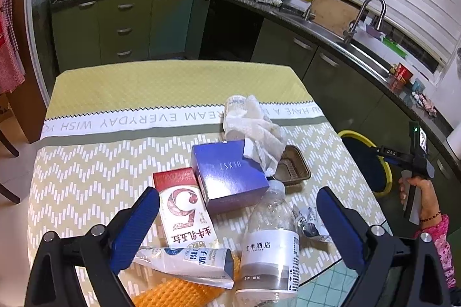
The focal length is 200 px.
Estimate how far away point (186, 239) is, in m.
0.179
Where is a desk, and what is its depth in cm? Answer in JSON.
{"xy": [88, 169], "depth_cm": 22.6}
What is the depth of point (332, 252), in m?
0.232
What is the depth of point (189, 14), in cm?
156.8
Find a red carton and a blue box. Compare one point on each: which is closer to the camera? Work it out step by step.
Red carton: at (182, 207), depth: about 20.2 cm
Blue box: at (228, 170), depth: about 23.0 cm
Comparison: 20.2 < 23.0
Answer: red carton
